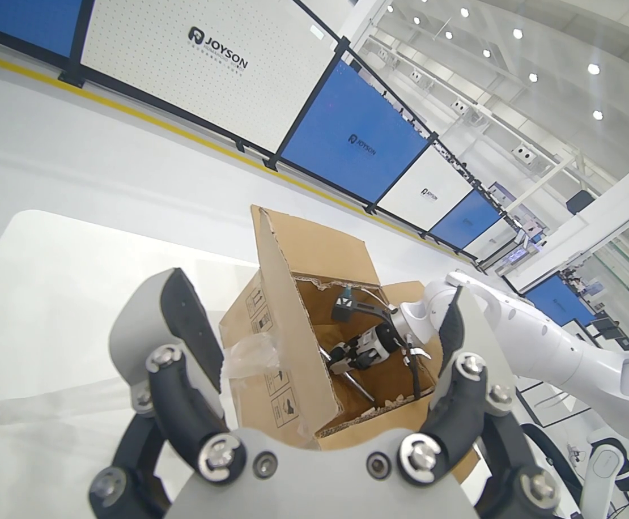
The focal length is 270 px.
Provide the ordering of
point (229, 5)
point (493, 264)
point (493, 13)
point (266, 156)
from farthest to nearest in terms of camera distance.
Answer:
point (493, 13)
point (493, 264)
point (266, 156)
point (229, 5)

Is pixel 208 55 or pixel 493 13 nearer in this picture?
pixel 208 55

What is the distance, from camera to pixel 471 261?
502.6 cm

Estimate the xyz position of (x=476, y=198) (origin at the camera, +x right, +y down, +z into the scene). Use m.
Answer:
(2.259, -0.861, 3.725)

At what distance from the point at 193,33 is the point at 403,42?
278.69 inches

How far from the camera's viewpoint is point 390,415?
1.162 ft

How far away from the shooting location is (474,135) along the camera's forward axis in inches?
268.05

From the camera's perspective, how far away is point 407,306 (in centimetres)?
46.0

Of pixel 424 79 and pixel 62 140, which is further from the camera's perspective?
pixel 424 79

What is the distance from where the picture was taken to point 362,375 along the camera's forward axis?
559 millimetres

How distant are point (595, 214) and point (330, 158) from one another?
491.5cm

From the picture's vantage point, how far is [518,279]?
16.900 feet

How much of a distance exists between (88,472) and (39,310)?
211 mm

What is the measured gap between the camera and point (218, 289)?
0.533m

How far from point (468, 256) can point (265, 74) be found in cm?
459.9

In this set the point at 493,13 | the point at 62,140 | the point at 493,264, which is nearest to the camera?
the point at 62,140

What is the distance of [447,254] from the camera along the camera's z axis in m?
4.400

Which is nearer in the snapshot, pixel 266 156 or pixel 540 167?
pixel 266 156

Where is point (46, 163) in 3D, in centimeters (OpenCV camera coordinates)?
(-120.4, -43.3, 118.9)

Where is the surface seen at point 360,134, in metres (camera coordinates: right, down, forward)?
(0.438, -1.186, 2.610)

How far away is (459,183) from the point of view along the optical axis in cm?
344.7

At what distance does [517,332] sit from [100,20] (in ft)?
7.949

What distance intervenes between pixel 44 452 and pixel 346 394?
0.447m
